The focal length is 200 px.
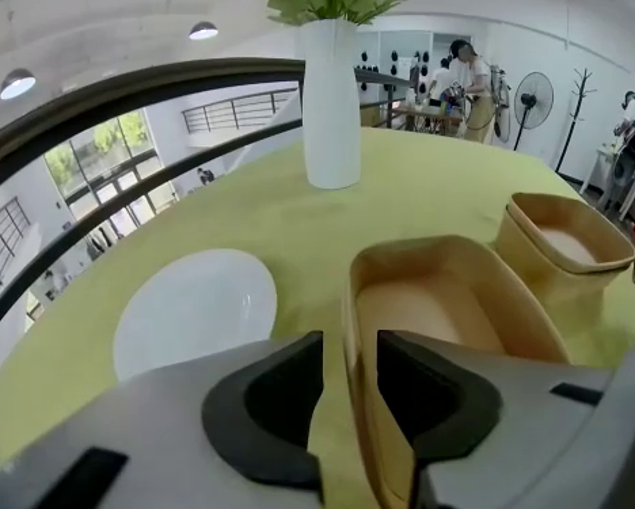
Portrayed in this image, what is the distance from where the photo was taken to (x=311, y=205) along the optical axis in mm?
278

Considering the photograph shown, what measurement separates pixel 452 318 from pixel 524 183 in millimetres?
424

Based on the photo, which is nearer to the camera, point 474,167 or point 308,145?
point 308,145

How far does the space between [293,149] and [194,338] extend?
480 mm

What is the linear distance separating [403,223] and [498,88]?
298.0 cm

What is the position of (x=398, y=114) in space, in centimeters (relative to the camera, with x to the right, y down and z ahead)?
(78.3, -141.0, 166.3)

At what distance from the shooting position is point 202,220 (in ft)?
0.916

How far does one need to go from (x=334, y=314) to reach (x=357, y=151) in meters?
0.255

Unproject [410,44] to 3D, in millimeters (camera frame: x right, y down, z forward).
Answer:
(1836, -4512, 2737)

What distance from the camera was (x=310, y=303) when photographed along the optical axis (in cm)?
16.8

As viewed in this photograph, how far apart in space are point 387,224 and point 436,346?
0.178m

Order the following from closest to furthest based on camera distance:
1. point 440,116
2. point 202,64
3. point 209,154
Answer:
point 202,64 → point 209,154 → point 440,116

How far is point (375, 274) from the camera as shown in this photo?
0.159 m

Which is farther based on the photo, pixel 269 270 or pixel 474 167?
pixel 474 167

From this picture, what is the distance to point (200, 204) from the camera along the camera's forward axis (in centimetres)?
31.8

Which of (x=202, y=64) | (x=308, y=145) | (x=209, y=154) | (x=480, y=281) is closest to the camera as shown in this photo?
(x=480, y=281)

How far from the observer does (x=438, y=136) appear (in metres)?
0.566

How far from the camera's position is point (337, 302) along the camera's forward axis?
16.5 cm

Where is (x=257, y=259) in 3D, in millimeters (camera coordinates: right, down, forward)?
(-58, 6, 198)

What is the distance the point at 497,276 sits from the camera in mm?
110

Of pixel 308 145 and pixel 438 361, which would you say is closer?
pixel 438 361

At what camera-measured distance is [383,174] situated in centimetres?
33.8

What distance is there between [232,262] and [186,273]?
0.052 m
